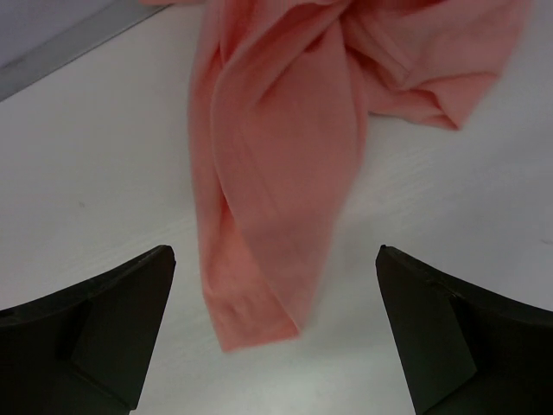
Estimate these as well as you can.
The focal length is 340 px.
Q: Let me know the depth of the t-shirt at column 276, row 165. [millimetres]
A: 210 millimetres
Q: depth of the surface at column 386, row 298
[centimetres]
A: 13.9 centimetres
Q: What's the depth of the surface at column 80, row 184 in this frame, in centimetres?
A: 23.5 centimetres
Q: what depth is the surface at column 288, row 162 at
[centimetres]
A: 21.0 centimetres
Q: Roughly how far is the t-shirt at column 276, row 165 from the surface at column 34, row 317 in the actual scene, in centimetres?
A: 15.4 centimetres
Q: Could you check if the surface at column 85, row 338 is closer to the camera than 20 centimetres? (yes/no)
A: yes
